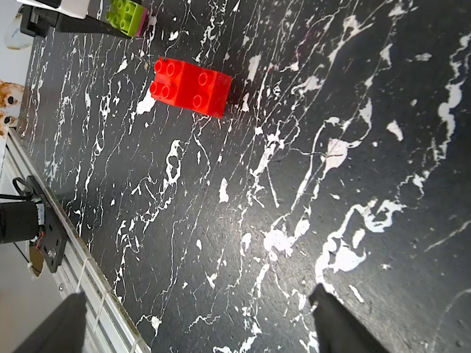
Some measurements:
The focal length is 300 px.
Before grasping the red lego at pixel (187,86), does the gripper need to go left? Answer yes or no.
Yes.
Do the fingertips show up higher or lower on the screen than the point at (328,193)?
In the photo, the fingertips appear lower than the point at (328,193).
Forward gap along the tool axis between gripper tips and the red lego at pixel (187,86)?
0.155 meters or so.
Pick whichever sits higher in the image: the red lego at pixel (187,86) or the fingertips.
In the image, the red lego at pixel (187,86) appears higher than the fingertips.
